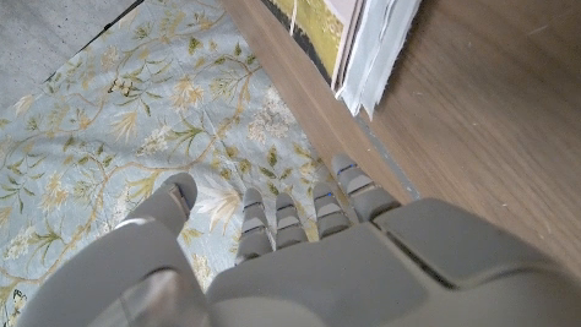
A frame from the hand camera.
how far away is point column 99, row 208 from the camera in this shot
60.4 cm
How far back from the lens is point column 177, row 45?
74.5 cm
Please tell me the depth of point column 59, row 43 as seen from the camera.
83.4 cm
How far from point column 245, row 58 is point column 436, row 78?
59.0 cm
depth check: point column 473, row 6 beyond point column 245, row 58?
no
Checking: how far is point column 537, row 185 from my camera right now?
16.4 cm
